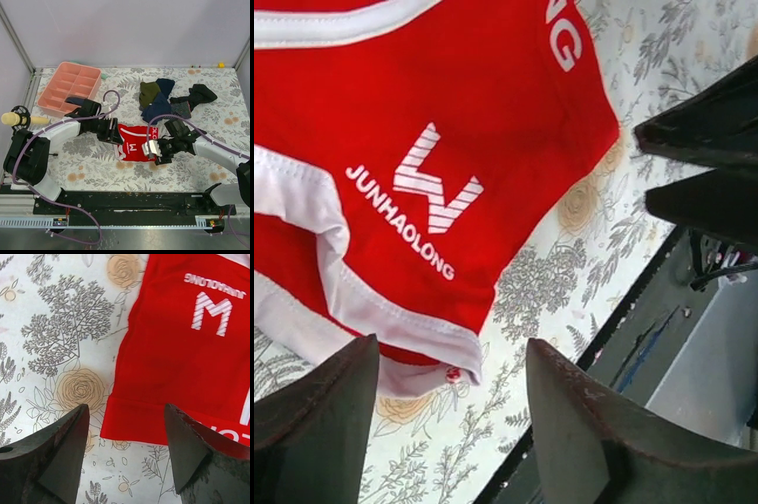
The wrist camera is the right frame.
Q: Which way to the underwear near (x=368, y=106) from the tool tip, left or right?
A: left
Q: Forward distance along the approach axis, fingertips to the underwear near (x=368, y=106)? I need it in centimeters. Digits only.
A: 7.7
